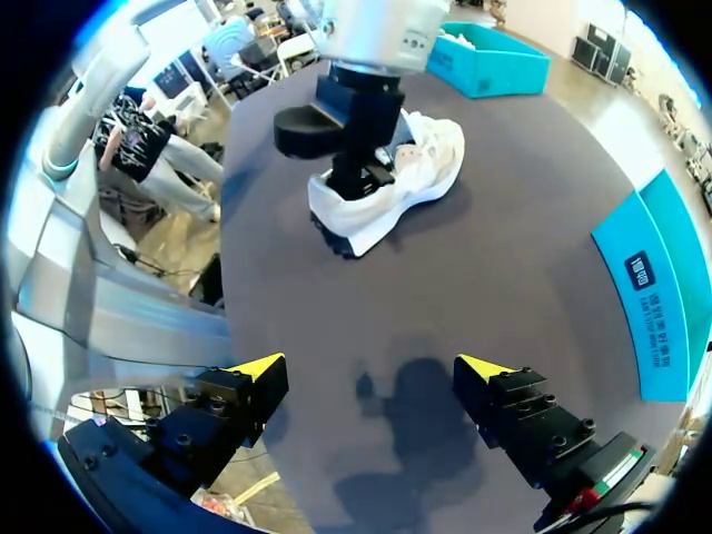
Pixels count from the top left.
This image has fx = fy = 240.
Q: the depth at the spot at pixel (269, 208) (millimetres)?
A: 399
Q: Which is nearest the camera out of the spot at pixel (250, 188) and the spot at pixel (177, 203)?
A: spot at pixel (250, 188)
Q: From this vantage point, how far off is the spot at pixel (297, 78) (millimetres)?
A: 607
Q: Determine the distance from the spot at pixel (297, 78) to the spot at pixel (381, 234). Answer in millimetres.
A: 778
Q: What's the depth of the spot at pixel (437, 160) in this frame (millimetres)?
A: 293
